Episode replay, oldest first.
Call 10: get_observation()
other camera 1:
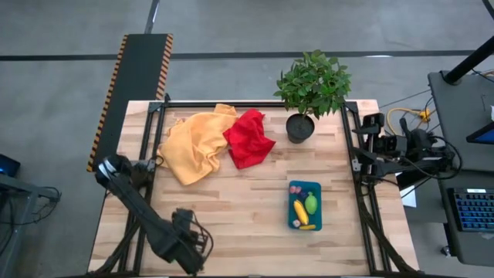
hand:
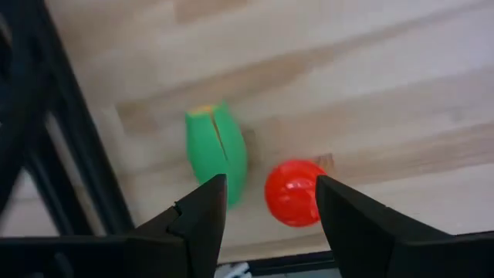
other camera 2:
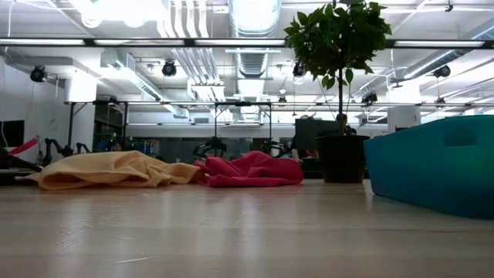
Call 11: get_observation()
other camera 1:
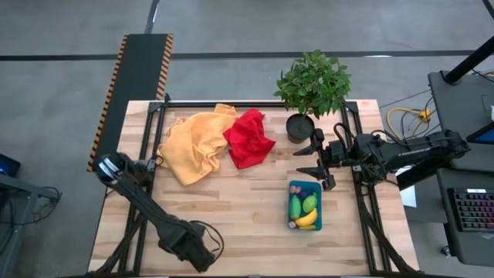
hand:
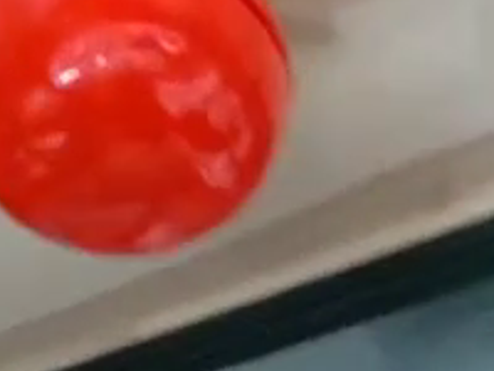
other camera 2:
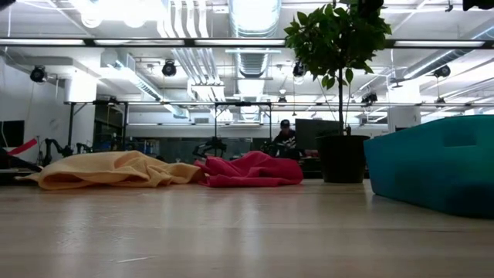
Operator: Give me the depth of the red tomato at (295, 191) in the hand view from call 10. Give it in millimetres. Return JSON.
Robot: {"result_mm": 196}
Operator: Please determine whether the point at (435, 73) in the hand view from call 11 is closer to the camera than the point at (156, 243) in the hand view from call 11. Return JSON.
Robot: {"result": false}
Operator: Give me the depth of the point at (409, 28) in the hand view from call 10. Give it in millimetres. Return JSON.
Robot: {"result_mm": 195}
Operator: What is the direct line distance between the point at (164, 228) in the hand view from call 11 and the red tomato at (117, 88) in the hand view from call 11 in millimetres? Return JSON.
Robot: {"result_mm": 26}
